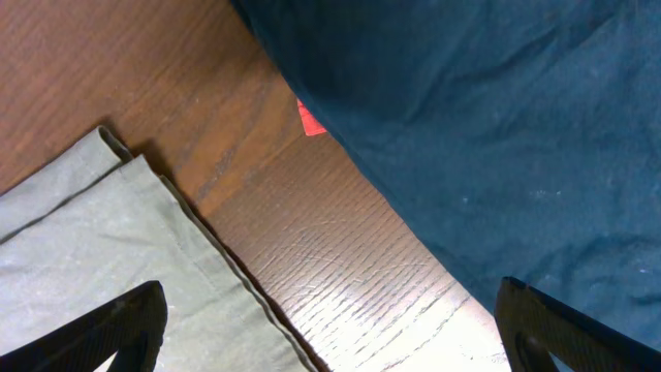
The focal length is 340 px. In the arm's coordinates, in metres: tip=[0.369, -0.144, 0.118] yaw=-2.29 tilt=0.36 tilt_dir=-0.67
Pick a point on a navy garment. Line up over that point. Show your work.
Navy garment: at (485, 98)
Where the gripper would land: (331, 224)
Error right in the picture: about 0.093 m
Error up in the picture: about 0.080 m
Picture right, in the arm's axes = (cos(yaw), sin(yaw)) = (cos(-2.29), sin(-2.29)) = (-0.659, -0.752)
Picture up, in the arm's axes = (-sin(yaw), cos(yaw)) = (0.752, -0.659)
Move = error right * picture right + error up * picture up = 0.093 * (-0.659, -0.752) + 0.080 * (0.752, -0.659) = (-0.001, -0.123) m
Target = tip + move = (0.369, -0.144) + (-0.001, -0.123) = (0.368, -0.267) m
Distance to move = sqrt((-0.001)^2 + (-0.123)^2) = 0.123 m
Lined up already (within 0.02 m)? 0.123 >= 0.02, so no
